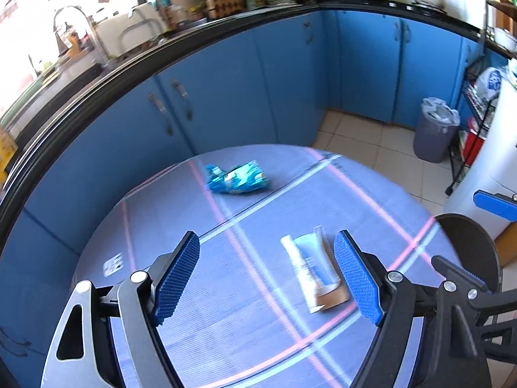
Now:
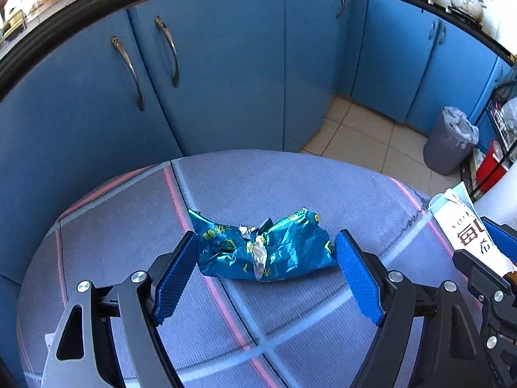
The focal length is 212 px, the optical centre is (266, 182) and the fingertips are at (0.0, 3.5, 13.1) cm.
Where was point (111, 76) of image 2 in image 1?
[149, 116]
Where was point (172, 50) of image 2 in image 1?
[183, 99]
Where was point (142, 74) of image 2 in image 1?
[168, 114]
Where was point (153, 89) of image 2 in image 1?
[176, 122]
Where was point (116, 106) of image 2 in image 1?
[154, 134]
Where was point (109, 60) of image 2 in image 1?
[147, 107]
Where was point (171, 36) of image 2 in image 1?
[184, 88]
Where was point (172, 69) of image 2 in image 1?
[186, 109]
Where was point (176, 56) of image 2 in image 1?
[188, 101]
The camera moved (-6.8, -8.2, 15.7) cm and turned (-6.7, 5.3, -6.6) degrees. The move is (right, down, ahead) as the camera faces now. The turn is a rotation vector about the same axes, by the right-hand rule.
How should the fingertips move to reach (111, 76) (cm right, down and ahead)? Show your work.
Same point in image 1: (149, 116)
Lens distortion: too large to triangulate
Estimated depth ≈ 17.6 cm
Right of the camera ≈ -18.4 cm
Down from the camera ≈ -12.5 cm
From the fingertips = (right, down, depth) - fingertips = (-18.4, -12.5, 17.6) - (0.0, 3.5, 13.1) = (-18.4, -16.0, 4.5) cm
Between the fingers? no
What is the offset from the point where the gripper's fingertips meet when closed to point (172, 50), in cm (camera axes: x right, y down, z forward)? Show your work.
Same point in image 1: (183, 99)
Lens distortion: too large to triangulate
Estimated depth ≈ 21.7 cm
Right of the camera ≈ -12.3 cm
Down from the camera ≈ -17.2 cm
From the fingertips = (right, down, depth) - fingertips = (-12.3, -17.2, 21.7) - (0.0, 3.5, 13.1) = (-12.3, -20.7, 8.6) cm
Between the fingers? no
